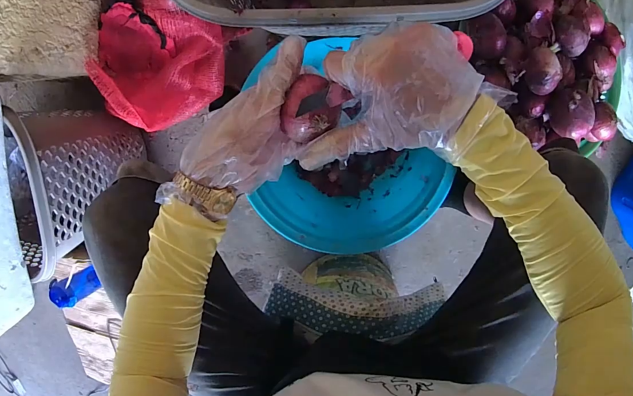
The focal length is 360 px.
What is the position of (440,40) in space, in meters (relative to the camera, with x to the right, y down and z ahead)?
(0.093, -0.110, 0.227)

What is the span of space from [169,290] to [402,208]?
18.80 inches

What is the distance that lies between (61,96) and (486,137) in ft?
3.32

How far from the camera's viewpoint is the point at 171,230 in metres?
0.26

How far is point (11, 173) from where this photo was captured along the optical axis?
0.64 metres

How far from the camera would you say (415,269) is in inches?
33.22

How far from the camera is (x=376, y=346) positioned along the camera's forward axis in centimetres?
40.8

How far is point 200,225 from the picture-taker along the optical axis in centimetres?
26.8

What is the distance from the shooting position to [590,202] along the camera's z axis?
26.2 centimetres

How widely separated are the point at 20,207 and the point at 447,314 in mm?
973

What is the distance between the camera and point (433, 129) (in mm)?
246

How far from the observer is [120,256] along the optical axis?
0.28 meters

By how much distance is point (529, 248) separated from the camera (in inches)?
10.02

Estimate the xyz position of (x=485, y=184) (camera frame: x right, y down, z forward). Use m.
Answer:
(0.130, -0.006, 0.252)

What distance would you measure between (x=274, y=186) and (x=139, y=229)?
0.43 meters

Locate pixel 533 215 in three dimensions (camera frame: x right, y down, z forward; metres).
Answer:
(0.169, 0.020, 0.239)

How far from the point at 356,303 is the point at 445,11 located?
1.208ft
